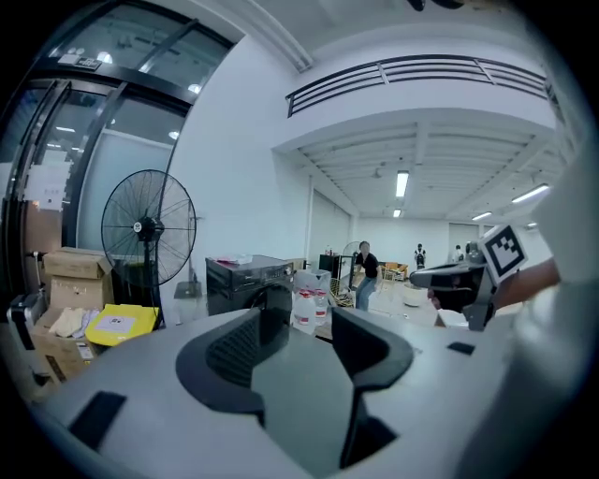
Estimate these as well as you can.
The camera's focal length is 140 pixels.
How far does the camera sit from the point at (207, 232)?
Somewhere near 1.32 m.
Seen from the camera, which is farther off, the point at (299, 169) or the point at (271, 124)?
My answer is the point at (299, 169).
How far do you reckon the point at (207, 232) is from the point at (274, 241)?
~1.02 m
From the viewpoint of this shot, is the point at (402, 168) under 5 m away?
yes
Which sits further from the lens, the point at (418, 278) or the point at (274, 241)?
the point at (274, 241)
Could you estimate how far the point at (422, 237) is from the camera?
Approximately 4.78 m.
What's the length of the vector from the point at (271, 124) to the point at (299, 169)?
That's roughly 0.97 m.
